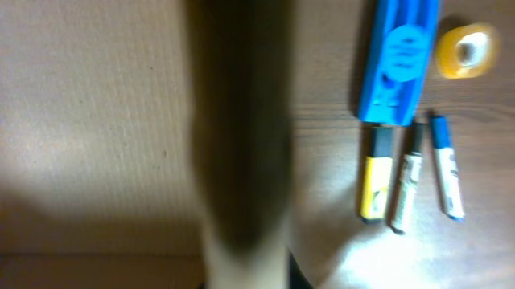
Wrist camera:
### To slide the yellow tape roll to the nearest side edge of the photo, which way should it move, right or left?
Right.

### Should the camera pan left to bring the blue case seen at (x=406, y=17) to the centre of the shot?
No.

### Which of the image's two halves, right or left, should you print if you want the yellow tape roll out of the print?
Left.

